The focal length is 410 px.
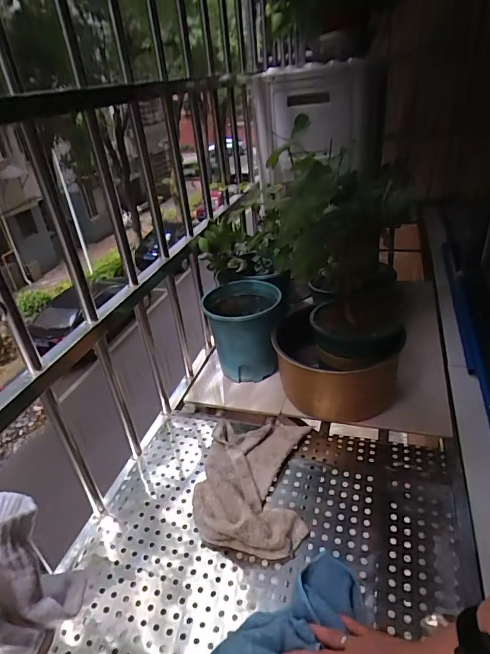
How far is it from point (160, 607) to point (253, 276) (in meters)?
0.603

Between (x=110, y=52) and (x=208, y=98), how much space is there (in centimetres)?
29.0

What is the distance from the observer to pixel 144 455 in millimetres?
724

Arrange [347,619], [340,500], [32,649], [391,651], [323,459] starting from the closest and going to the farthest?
[32,649], [391,651], [347,619], [340,500], [323,459]

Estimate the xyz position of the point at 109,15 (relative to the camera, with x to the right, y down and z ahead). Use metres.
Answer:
(-0.187, -0.430, 0.571)

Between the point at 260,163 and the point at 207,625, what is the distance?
102.4cm

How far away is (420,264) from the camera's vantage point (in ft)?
4.729

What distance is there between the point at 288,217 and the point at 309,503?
16.44 inches

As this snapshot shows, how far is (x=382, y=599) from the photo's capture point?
0.507m

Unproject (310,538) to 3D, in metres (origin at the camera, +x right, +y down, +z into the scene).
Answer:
(0.090, 0.293, 0.574)

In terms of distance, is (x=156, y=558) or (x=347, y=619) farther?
(x=156, y=558)

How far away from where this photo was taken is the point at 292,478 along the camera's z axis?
65.8 centimetres

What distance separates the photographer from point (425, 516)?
587mm

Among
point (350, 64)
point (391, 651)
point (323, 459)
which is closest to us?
point (391, 651)

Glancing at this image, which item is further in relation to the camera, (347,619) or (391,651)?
(347,619)

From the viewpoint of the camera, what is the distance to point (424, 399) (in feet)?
2.461

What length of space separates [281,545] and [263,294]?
500mm

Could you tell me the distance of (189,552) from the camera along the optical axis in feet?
1.894

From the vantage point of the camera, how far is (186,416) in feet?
2.644

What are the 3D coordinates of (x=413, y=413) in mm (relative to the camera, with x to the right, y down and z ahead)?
(301, 153, 738)

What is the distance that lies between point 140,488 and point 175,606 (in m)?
0.185

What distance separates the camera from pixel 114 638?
49.9 centimetres

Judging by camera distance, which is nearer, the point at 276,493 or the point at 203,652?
the point at 203,652
